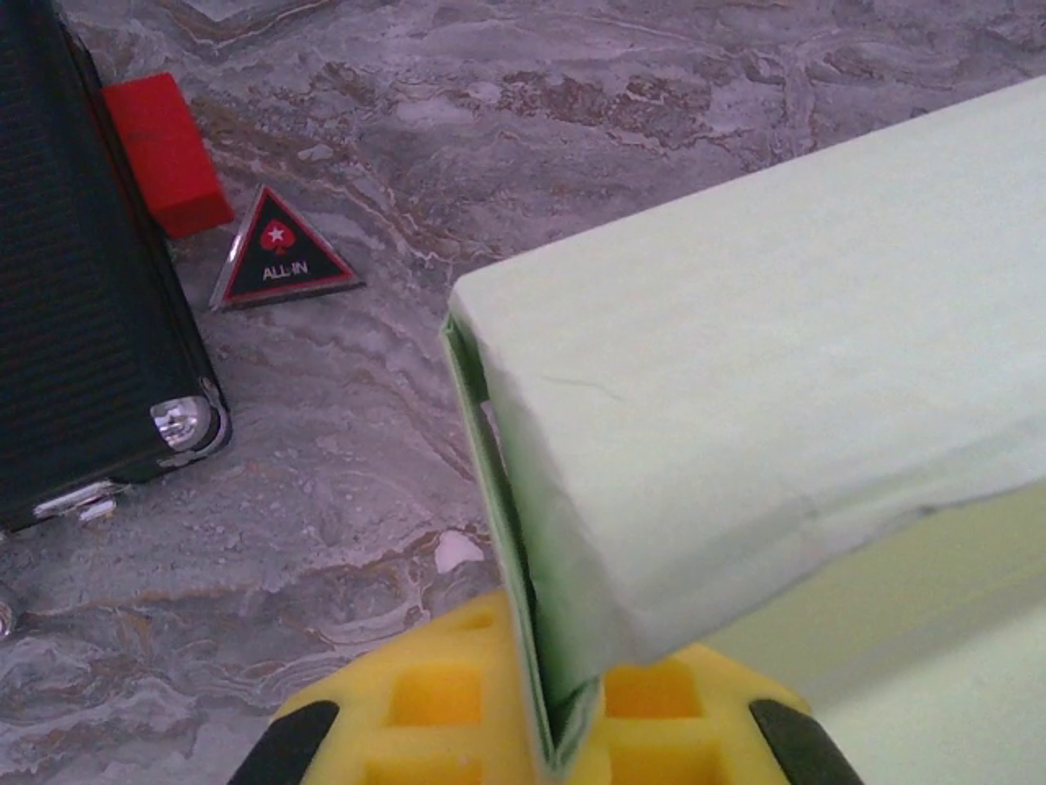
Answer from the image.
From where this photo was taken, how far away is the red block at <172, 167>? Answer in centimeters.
27.0 cm.

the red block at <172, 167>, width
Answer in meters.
0.031 m.

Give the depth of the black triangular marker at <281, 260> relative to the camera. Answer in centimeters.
29.4 cm.

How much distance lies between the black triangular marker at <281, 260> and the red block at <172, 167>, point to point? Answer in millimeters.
57 mm.

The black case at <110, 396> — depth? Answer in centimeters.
21.8 cm.

